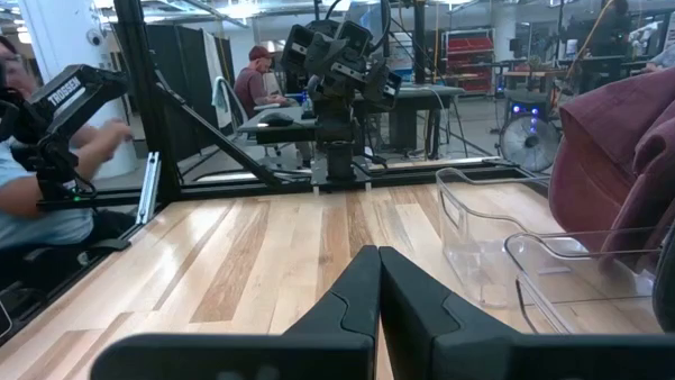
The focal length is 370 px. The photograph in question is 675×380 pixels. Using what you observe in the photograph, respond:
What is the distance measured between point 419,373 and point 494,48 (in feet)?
15.640

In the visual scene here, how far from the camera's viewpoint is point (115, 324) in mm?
388

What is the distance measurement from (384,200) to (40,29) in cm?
417.2

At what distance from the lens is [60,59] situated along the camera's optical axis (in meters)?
3.520

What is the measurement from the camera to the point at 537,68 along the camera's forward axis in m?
4.080

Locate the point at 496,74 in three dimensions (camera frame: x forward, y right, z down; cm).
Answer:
(420.4, 185.2, -133.6)

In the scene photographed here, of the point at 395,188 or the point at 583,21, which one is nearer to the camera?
the point at 395,188

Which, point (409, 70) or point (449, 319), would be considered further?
point (409, 70)

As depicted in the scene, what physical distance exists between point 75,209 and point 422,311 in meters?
0.915

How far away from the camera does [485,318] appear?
0.205ft

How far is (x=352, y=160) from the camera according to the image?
0.778m

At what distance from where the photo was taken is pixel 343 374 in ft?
0.117

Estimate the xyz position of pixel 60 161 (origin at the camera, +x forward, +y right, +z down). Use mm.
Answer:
(743, -564, -58)

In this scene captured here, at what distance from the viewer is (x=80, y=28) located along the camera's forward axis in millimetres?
3618

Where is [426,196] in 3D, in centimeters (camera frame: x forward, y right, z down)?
(68.8, 16.8, 1.2)

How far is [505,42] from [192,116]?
4345 mm

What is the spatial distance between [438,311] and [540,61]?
15.829ft

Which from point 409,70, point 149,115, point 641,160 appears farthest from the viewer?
point 409,70

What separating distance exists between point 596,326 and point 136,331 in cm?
45.2

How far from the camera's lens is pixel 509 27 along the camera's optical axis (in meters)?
4.091

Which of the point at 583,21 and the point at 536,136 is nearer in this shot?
the point at 536,136

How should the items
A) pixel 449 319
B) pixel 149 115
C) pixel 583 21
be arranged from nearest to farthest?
pixel 449 319, pixel 149 115, pixel 583 21

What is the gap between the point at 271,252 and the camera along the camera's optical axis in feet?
1.706
